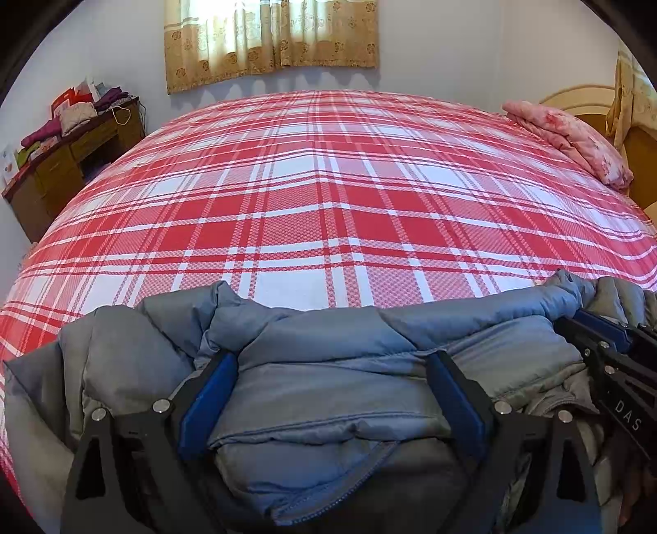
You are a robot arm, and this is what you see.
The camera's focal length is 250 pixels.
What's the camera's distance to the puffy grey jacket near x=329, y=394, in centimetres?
Looks like 9.2 cm.
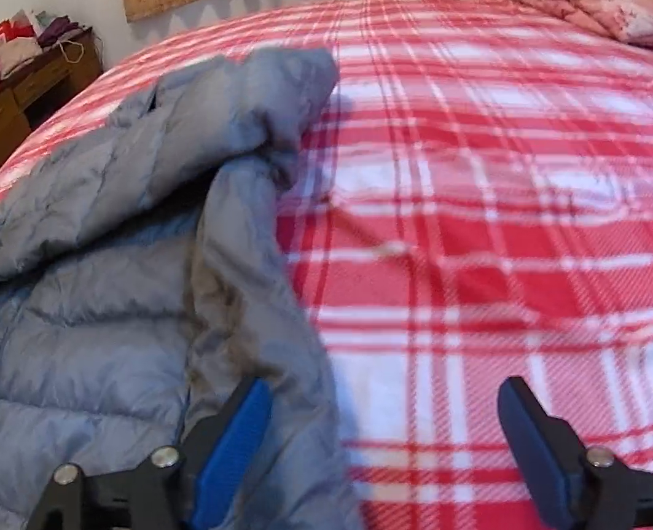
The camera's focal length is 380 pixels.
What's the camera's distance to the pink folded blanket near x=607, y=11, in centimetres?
Looks like 51.4 cm.
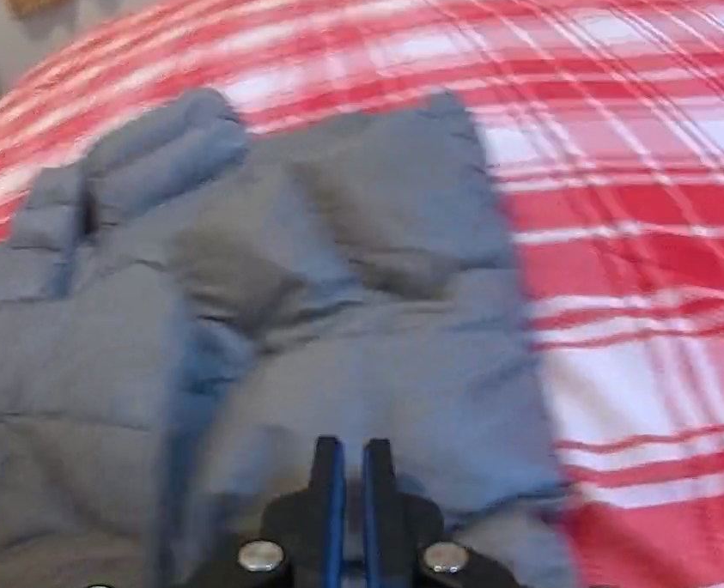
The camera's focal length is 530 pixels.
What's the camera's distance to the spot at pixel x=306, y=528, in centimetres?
Looks like 8.5 cm.
